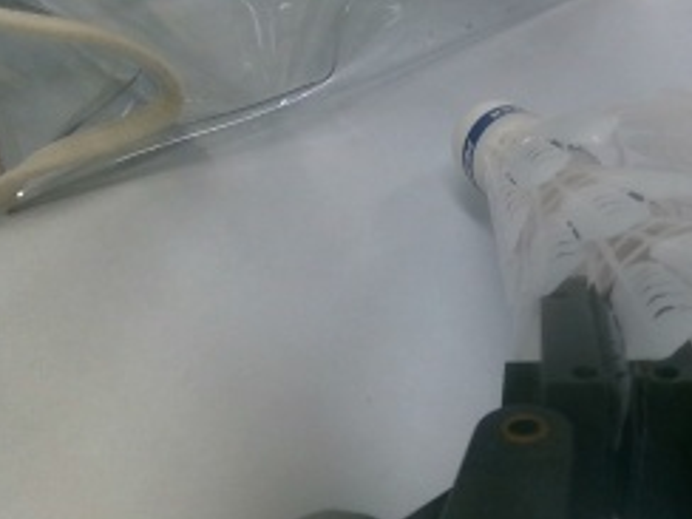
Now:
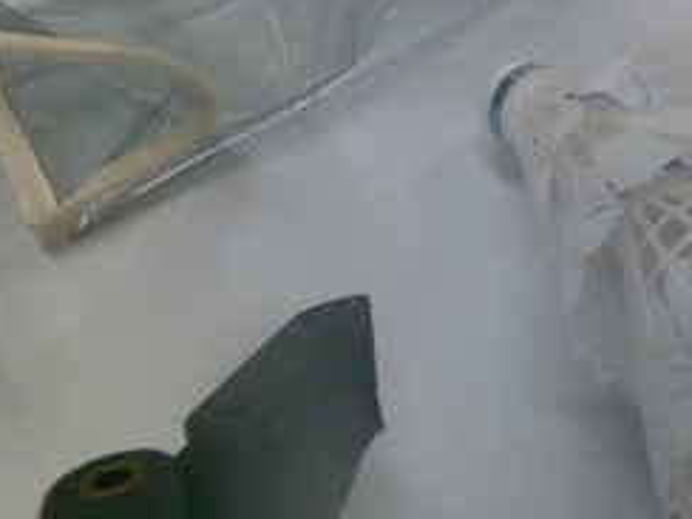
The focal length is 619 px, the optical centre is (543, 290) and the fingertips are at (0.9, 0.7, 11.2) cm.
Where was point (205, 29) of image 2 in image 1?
[177, 13]
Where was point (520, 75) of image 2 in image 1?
[501, 114]
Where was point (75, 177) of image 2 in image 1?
[22, 147]
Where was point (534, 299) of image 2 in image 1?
[480, 343]
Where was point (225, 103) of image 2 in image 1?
[191, 94]
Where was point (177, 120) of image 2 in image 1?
[141, 103]
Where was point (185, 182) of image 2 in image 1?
[138, 169]
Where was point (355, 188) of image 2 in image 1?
[315, 202]
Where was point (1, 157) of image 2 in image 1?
out of view
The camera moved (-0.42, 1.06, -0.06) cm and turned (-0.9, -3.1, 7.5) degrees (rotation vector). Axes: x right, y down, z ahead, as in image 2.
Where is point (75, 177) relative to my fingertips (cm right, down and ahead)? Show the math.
Match in image 1: (22, 147)
Lens distortion: small
Without the rotation = (22, 147) rotated by (0.9, 3.1, -7.5) degrees = (61, 208)
Parallax in y = 208 - 177 = 31 px
Pixels from centre = 208 - 290 = -82 px
Depth = (focal length · move down - pixels from centre · move ahead) / parallax = (619 · 1.06 - (-82) · (-0.06)) / 31 = (656.14 - 4.92) / 31 = 651.22 / 31 = 21.0 cm
Right of the camera ≈ -16.1 cm
Down from the camera ≈ -3.9 cm
Offset = (right, down, depth) - fingertips = (-16.1, -3.9, 21.0) - (0.9, 0.7, 11.2) = (-17.0, -4.6, 9.8) cm
Between the fingers? no
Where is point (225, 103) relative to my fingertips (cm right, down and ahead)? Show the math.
Match in image 1: (191, 94)
Lens distortion: small
Without the rotation = (191, 94) rotated by (0.9, 3.1, -7.5) degrees = (210, 134)
Parallax in y = 134 - 103 = 31 px
Pixels from centre = 134 - 290 = -156 px
Depth = (focal length · move down - pixels from centre · move ahead) / parallax = (619 · 1.06 - (-156) · (-0.06)) / 31 = (656.14 - 9.36) / 31 = 646.78 / 31 = 20.9 cm
Right of the camera = (x - centre x) · depth / focal length = (225 - 543) · 20.9 / 619 = -10.7 cm
Down from the camera = (y - centre y) · depth / focal length = (103 - 290) · 20.9 / 619 = -6.3 cm
Offset = (right, down, depth) - fingertips = (-10.7, -6.3, 20.9) - (0.9, 0.7, 11.2) = (-11.6, -7.0, 9.7) cm
Between the fingers? no
